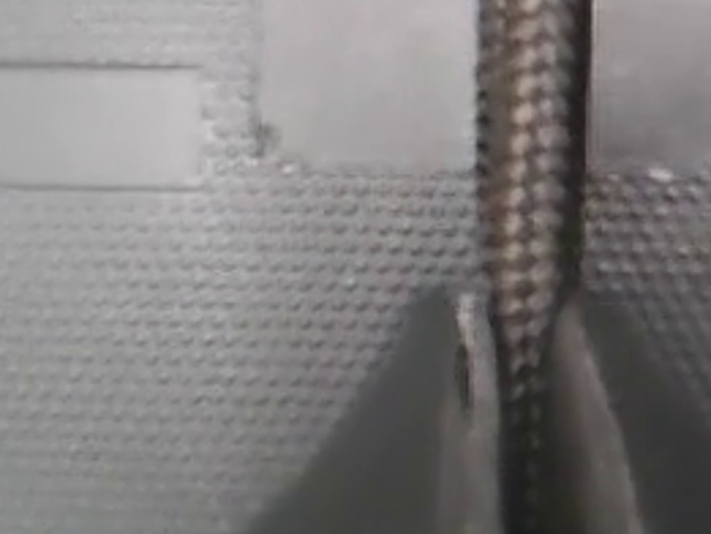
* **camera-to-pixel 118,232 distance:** 5.3in
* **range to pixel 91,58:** 5.2in
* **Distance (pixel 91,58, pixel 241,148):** 0.7in
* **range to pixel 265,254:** 5.1in
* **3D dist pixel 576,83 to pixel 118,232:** 1.8in
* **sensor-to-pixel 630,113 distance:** 4.8in
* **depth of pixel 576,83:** 4.8in
